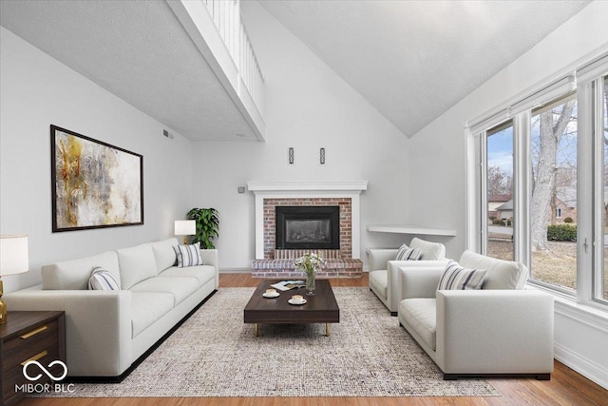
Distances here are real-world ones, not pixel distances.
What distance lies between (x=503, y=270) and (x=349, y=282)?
3.32 meters

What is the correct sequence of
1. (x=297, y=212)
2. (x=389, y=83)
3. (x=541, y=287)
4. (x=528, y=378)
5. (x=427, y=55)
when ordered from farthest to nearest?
(x=297, y=212)
(x=389, y=83)
(x=427, y=55)
(x=541, y=287)
(x=528, y=378)

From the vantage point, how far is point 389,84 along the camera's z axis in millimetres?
5676

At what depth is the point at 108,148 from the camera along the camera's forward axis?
416 cm

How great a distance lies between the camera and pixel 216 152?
7.08m

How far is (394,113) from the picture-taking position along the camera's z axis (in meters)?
6.56

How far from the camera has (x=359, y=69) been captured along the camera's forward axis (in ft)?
19.6

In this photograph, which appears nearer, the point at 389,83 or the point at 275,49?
the point at 389,83

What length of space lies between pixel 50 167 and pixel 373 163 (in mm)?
5320

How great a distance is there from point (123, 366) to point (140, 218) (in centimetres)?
269

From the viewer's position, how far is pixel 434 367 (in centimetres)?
280

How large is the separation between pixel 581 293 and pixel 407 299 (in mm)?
1382

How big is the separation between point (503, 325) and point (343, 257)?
437 centimetres

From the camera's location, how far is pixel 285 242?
274 inches

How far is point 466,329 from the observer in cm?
257

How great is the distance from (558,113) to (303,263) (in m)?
2.77

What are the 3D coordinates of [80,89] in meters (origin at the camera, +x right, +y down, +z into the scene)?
(-2.26, -1.14, 3.63)

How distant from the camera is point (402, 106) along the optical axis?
6.09 m

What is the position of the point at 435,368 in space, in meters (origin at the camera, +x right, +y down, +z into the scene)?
(1.02, 1.28, 2.78)

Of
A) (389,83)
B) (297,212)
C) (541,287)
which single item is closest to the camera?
(541,287)

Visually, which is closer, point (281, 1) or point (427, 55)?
point (427, 55)

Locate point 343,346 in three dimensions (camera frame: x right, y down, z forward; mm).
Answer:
(353, 1285, 3219)
